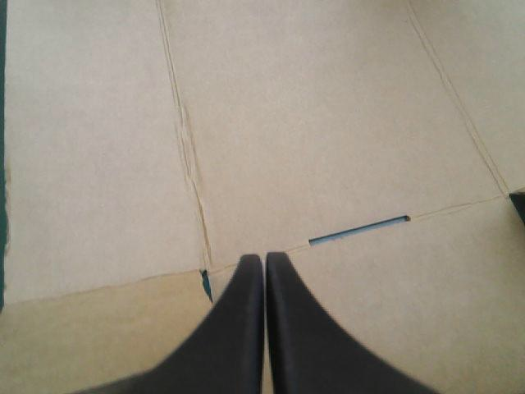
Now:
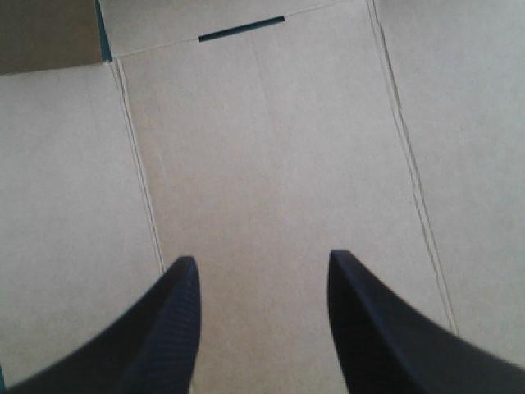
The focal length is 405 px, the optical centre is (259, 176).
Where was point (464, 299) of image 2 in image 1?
[465, 94]
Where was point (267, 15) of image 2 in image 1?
out of view
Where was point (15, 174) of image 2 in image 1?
[24, 27]
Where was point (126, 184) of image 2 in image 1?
[127, 28]
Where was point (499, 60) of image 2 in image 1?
out of view
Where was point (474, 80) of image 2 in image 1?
out of view
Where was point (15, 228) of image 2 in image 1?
[18, 68]
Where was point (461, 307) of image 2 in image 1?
[463, 101]
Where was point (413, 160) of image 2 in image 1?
out of view
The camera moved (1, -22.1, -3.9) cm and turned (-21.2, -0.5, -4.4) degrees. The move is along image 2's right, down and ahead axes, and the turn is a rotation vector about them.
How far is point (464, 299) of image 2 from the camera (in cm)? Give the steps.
Match in image 1: (465, 94)
Lens distortion: small
Without the rotation = (465, 94) rotated by (21.2, 0.5, 4.4) degrees = (515, -64)
Disparity in y = -64 - 299 = -363 px
Pixels from centre = -64 - 176 = -240 px
Depth = (focal length * move down - pixels from centre * move ahead) / disparity = (405 * (-22.1) - (-240) * (-3.9)) / (-363) = (-8950.5 - 936) / (-363) = -9886.5 / (-363) = 27.2 cm
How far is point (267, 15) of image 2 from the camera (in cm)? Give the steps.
Match in image 1: out of view, so can't triangulate
Depth by eye: about 28.0 cm
